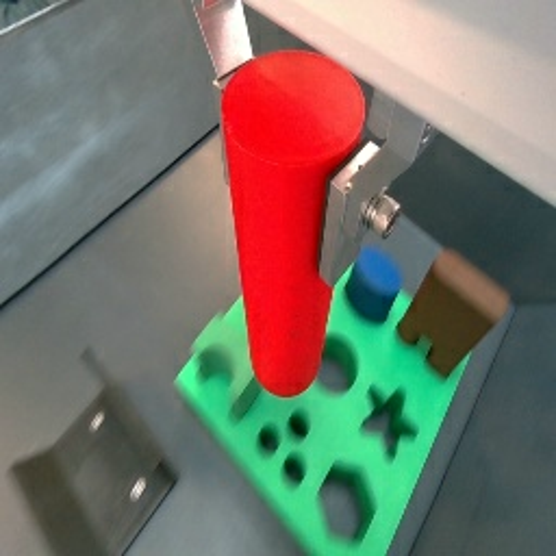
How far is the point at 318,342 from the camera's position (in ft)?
0.636

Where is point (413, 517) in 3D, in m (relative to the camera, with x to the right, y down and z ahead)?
(0.147, 0.187, 0.348)

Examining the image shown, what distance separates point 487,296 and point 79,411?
42.9 cm

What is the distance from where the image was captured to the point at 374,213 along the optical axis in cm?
11.0

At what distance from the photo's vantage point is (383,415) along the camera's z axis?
38.9cm

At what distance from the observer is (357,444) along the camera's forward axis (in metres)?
0.330

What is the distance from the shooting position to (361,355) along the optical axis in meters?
0.369

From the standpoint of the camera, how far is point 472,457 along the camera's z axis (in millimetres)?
352

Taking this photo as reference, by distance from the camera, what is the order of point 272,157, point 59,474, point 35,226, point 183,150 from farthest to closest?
1. point 183,150
2. point 35,226
3. point 59,474
4. point 272,157

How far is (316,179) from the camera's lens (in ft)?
0.370

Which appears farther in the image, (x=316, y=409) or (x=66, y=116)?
(x=66, y=116)

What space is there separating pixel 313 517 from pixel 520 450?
0.686 feet

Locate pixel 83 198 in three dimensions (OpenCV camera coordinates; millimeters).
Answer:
(-269, -85, 481)

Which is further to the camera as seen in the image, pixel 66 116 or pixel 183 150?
pixel 183 150

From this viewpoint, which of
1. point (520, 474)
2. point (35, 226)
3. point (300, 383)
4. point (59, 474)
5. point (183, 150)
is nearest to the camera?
point (300, 383)

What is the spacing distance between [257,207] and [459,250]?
1.464 feet

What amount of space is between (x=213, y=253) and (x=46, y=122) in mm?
262

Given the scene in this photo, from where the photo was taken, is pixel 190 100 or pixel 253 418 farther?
pixel 190 100

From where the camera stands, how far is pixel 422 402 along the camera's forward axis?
0.348 meters

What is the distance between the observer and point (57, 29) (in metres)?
0.462

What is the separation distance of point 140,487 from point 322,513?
0.189 metres

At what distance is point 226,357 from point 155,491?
0.136 m

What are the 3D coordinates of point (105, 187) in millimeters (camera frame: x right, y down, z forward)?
(-245, -99, 496)
